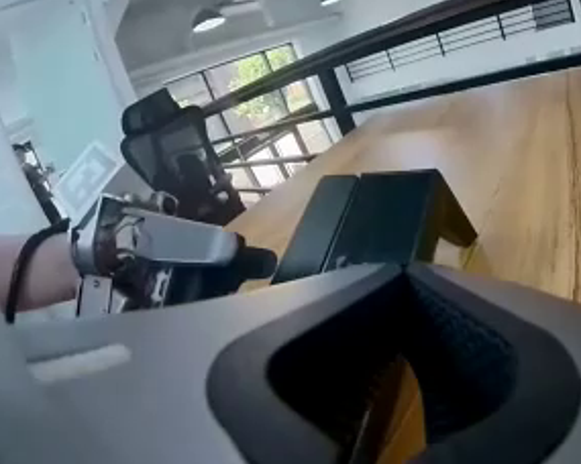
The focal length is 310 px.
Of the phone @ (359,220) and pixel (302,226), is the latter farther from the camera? yep
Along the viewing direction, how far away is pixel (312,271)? 0.24 meters, roughly.
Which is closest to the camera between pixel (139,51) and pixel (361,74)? Pixel (139,51), by the look of it.
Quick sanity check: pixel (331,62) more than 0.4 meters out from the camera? yep
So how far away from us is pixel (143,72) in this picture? 4.67 meters.
